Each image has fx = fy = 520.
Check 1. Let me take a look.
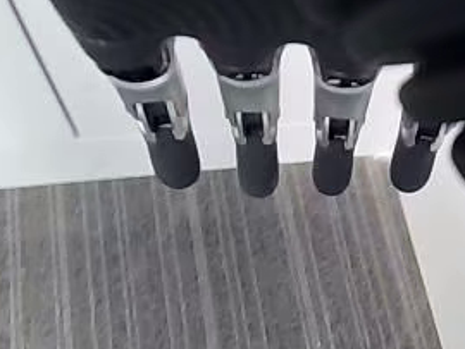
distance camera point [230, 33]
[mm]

91mm.

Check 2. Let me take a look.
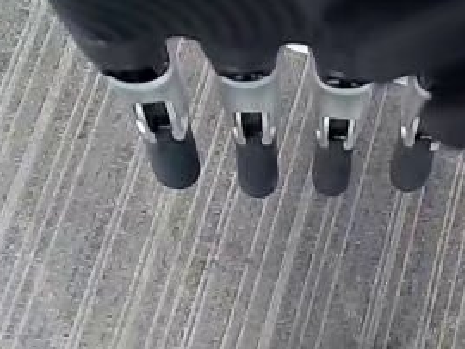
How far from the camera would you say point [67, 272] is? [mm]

573mm.

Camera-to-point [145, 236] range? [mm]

573mm.

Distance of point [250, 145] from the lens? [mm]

213mm.

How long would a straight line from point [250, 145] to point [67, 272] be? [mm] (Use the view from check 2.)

412mm.

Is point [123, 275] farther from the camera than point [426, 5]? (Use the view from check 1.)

Yes.

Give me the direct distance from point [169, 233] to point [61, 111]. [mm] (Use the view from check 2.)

168mm.

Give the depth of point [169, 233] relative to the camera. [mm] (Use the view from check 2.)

571mm.

